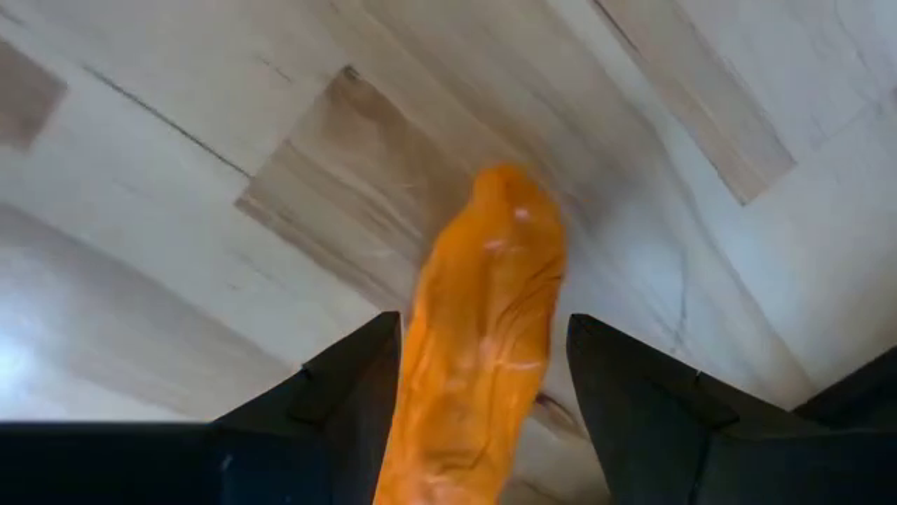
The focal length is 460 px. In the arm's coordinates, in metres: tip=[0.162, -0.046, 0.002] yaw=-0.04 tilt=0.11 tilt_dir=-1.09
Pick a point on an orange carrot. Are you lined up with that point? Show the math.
Orange carrot: at (482, 349)
Spot straight below the gripper: (493, 335)
Error right in the image ≈ -0.003 m
Error up in the image ≈ -0.002 m
Image right, in the arm's axes = (cos(yaw), sin(yaw)) = (cos(-0.04), sin(-0.04)) = (0.999, -0.040)
Image up, in the arm's axes = (-sin(yaw), cos(yaw)) = (0.040, 0.999)
Move = error right · image right + error up · image up = -0.003 · (0.999, -0.040) + (-0.002) · (0.040, 0.999) = (-0.003, -0.002) m
Target = tip + move = (0.162, -0.046) + (-0.003, -0.002) = (0.159, -0.048) m
Length of the move = √((-0.003)² + (-0.002)²) = 0.004 m
Lined up (within 0.02 m)? 0.004 < 0.02, so yes
